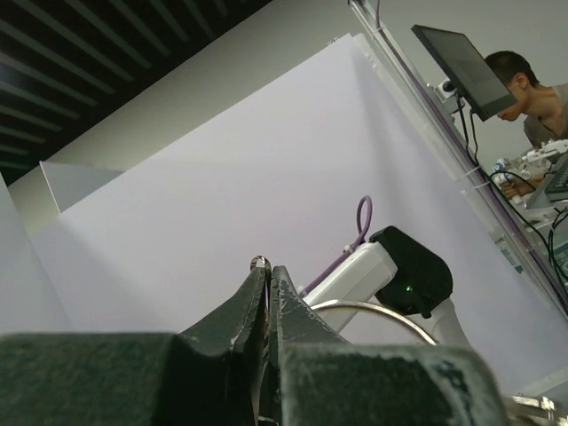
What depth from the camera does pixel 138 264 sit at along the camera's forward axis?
870 mm

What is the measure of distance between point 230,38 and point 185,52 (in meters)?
0.494

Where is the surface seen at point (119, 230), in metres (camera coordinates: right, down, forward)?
(-0.434, 0.037, 0.881)

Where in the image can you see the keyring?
[373,304]

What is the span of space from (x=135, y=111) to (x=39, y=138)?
3.377 ft

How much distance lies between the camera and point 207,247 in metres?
0.837

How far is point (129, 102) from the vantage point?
3622mm

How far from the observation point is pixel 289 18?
10.843ft

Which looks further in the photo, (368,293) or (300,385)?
(368,293)

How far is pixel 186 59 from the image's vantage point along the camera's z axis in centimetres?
351.1

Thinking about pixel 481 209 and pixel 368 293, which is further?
pixel 481 209

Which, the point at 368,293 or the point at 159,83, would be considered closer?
the point at 368,293

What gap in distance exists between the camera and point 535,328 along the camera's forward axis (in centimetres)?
71.5

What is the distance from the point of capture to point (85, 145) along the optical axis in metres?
3.702

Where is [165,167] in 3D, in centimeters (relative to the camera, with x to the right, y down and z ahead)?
(-30.7, -12.2, 86.0)

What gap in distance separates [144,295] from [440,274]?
0.708 meters

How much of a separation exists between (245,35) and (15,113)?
228.1 cm

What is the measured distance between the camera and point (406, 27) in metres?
3.032
